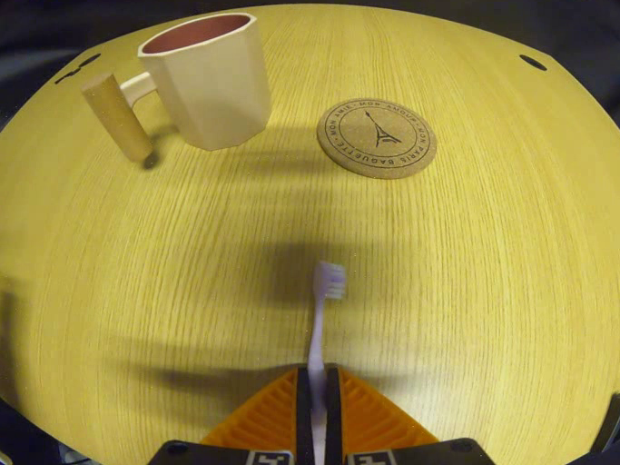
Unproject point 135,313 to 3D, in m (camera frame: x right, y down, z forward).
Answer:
(-0.107, 0.055, 0.149)

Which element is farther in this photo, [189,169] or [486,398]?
[189,169]

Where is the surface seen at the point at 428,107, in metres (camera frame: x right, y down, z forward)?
(0.106, -0.129, 0.225)

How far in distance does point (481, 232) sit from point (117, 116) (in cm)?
24.8

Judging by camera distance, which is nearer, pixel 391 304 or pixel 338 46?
pixel 391 304

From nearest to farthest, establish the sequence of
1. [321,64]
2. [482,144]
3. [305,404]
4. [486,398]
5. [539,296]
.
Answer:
1. [305,404]
2. [486,398]
3. [539,296]
4. [482,144]
5. [321,64]

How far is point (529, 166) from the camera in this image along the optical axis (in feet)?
0.656

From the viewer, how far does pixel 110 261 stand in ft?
0.540

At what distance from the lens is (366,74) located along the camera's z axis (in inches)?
9.76

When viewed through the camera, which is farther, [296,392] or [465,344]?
[465,344]

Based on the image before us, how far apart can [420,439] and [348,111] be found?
0.241 metres

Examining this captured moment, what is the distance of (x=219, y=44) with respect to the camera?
122 millimetres

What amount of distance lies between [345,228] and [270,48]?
0.271m

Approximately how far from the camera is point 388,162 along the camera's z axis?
19.2 centimetres

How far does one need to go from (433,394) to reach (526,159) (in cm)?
23.2

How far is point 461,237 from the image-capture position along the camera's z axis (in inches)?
6.73

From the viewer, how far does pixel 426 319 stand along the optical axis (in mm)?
148

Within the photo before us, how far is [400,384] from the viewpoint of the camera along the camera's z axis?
0.430 feet

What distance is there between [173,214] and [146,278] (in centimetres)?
5.1

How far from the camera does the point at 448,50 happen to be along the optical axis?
0.293m

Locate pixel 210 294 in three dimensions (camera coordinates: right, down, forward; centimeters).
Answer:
(-5.7, 3.9, 15.5)

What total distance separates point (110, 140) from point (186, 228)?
15.6 centimetres

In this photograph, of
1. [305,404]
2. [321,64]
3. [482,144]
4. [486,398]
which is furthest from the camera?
[321,64]
